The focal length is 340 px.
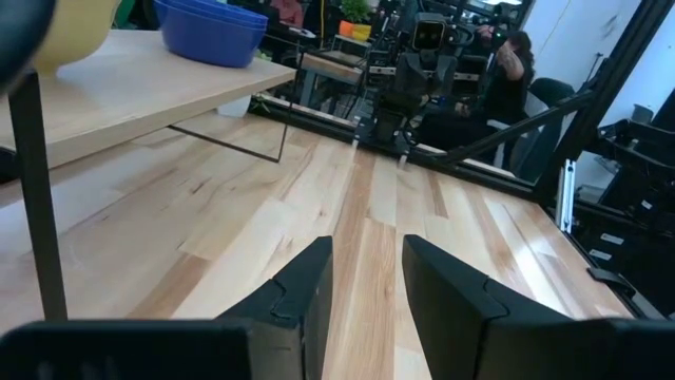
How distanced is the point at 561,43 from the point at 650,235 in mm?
3511

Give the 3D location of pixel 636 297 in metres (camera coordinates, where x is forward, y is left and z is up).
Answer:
(0.489, -0.430, -0.151)

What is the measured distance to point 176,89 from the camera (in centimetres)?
26.3

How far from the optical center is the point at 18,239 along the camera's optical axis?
28.1cm

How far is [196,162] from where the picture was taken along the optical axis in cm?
48.6

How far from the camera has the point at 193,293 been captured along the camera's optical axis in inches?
11.07

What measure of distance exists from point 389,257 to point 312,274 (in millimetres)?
342

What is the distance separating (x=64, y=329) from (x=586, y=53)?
4.46 metres

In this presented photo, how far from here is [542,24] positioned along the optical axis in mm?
3383

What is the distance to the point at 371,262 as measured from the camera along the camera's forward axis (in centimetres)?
38.9

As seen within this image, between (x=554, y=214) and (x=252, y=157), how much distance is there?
0.60 metres

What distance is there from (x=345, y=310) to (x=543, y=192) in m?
0.61

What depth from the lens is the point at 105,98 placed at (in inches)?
8.10

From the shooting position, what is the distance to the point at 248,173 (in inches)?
19.60

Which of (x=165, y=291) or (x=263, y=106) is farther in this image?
(x=263, y=106)

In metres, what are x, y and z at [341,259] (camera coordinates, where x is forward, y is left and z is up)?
(0.379, -0.002, -0.073)

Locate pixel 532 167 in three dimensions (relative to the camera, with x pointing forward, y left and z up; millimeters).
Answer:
(765, -434, 58)

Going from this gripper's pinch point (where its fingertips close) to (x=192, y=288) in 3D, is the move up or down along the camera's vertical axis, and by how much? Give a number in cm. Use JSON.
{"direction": "down", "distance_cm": 6.1}

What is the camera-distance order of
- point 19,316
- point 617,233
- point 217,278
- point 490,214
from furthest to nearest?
point 617,233 → point 490,214 → point 217,278 → point 19,316

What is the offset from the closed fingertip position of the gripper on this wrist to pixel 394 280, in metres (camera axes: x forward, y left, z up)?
(0.261, -0.050, -0.075)

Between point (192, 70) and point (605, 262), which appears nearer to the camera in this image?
point (192, 70)

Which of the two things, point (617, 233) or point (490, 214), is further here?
point (617, 233)

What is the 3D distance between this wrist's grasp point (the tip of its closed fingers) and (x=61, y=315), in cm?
16.3

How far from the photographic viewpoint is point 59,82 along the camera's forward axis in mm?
207

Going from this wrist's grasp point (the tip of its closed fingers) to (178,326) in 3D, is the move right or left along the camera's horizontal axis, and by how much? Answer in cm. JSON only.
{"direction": "left", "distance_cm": 2.7}

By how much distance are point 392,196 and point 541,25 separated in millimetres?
3815

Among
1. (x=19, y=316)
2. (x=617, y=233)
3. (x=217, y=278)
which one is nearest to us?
(x=19, y=316)
